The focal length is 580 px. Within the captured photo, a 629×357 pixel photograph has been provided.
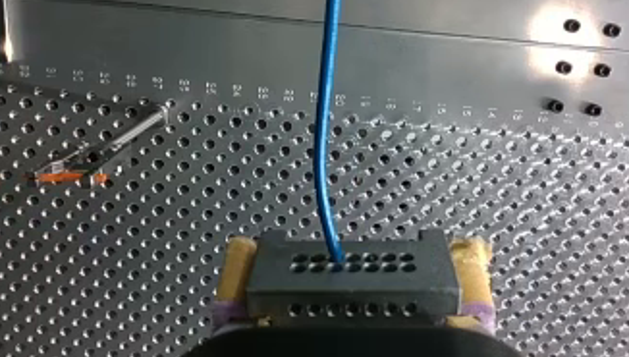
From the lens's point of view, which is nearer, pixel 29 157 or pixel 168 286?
pixel 29 157

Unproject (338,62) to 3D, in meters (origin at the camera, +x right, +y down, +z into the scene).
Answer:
(0.018, -0.088, 0.440)

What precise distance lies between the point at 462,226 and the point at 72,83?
328 mm

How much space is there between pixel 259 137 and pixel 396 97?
11.2cm

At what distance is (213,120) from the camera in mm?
463

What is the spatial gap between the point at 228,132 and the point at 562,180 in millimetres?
271

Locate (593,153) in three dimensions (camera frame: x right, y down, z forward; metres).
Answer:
(0.223, -0.020, 0.454)

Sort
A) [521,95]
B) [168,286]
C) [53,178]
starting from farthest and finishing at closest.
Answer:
[168,286] → [521,95] → [53,178]

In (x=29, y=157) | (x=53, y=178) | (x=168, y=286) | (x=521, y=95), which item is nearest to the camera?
(x=53, y=178)

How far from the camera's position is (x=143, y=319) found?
20.32 inches

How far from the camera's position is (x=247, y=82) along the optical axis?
44.8 cm

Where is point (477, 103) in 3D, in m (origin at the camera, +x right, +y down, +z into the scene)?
(0.127, -0.059, 0.445)

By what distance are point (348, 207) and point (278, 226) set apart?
6.0 cm

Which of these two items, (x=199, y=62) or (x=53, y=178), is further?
(x=199, y=62)

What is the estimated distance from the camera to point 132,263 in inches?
19.67

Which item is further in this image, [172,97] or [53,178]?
[172,97]

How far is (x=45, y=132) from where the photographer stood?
1.532 ft

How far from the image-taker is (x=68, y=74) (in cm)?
45.2

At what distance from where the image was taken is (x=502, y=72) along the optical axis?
17.20 inches

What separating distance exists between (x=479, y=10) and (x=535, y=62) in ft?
0.194

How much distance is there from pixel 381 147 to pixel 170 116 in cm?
16.6

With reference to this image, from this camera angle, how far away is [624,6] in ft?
1.371

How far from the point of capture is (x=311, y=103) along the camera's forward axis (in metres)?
0.451
